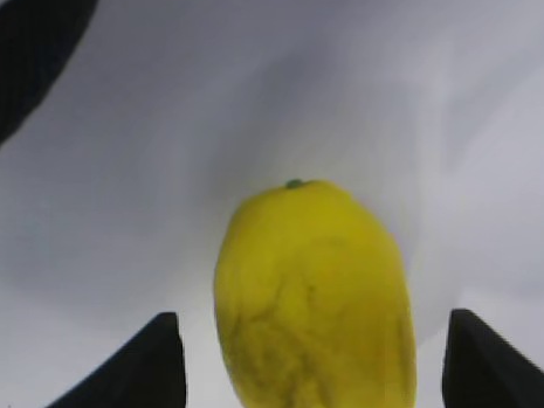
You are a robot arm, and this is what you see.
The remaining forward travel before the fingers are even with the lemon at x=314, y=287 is 0.9 centimetres.
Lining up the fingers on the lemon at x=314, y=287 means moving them 0.1 centimetres right and 1.0 centimetres up.
